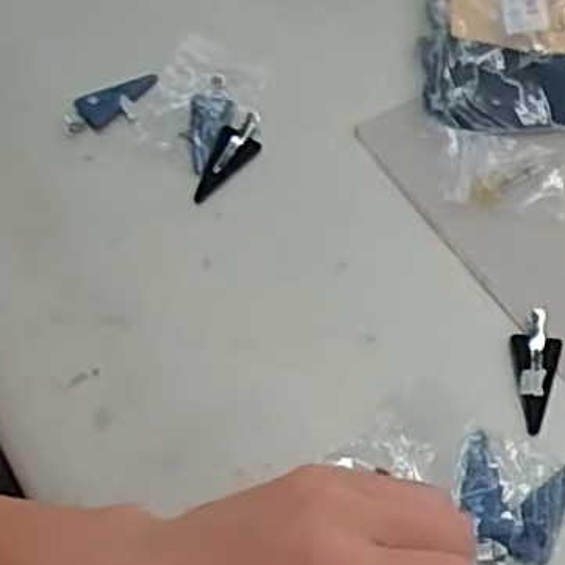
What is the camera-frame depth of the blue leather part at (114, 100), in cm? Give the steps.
Opposite edges: (74, 110), (157, 80)
True span across the view ≈ 5.2 cm
Span in pixels = √((157 - 74)² + (110 - 80)²) = 88 px
Focal length ≈ 930 px
Depth = focal length · true span / span in pixels = 930 · 5.2 / 88 = 55.0 cm
